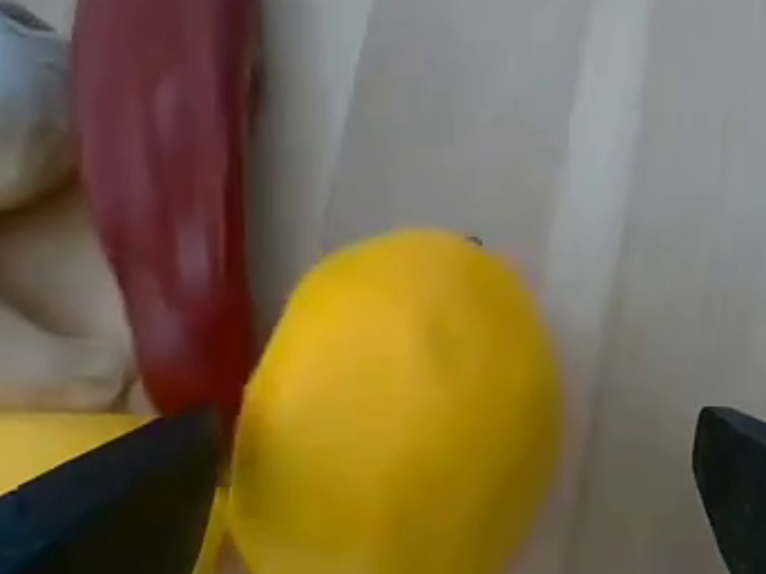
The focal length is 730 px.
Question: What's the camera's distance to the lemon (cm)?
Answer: 9.7 centimetres

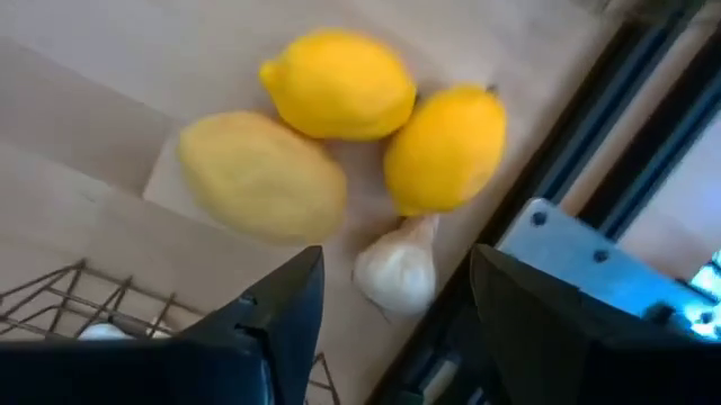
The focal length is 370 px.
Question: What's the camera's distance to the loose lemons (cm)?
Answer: 14.8 centimetres

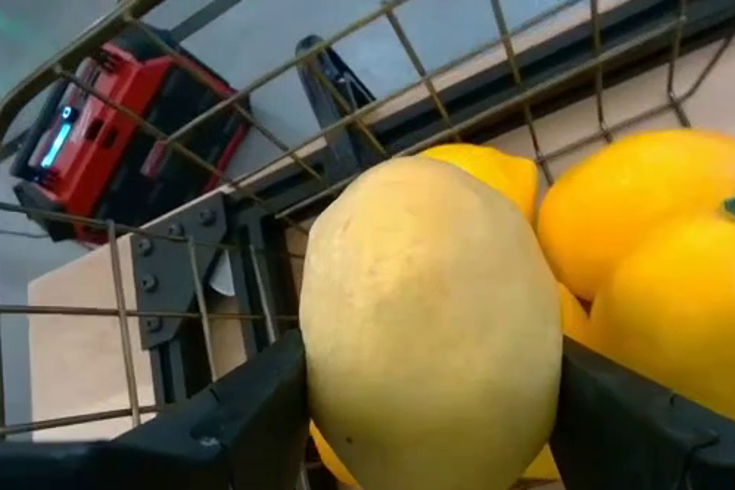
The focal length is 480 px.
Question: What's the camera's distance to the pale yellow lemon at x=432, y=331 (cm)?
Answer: 7.9 centimetres

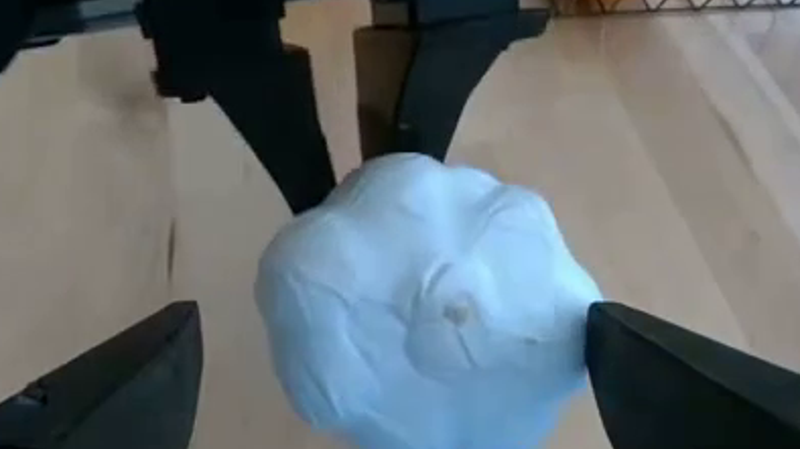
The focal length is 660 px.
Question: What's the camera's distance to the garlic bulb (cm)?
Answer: 10.5 centimetres

